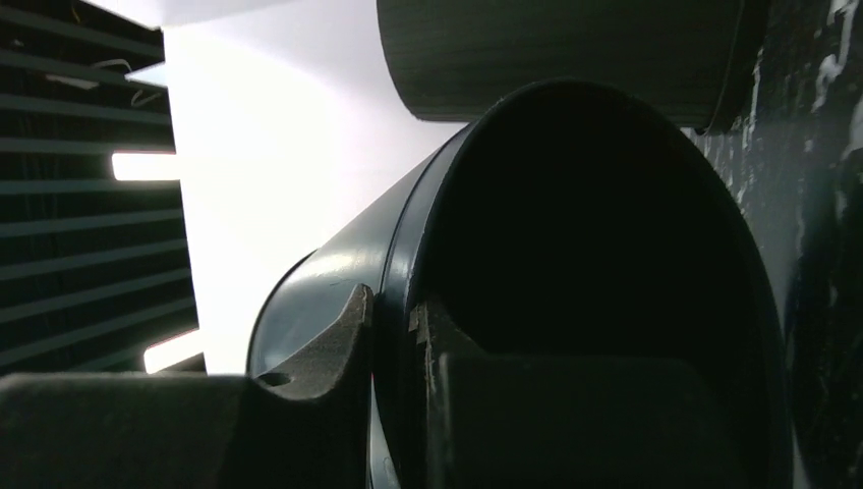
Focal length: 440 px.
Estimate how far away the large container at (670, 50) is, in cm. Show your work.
Real size ≈ 26.4 cm
Edges: (389, 65), (753, 65)
Size in the image = 753 - 389 = 364 px
Distance from the camera = focal length * real size / size in the image = 440 * 26.4 / 364 = 31.9 cm
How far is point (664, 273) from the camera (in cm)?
23.3
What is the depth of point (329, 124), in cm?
74.9
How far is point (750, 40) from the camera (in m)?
0.277
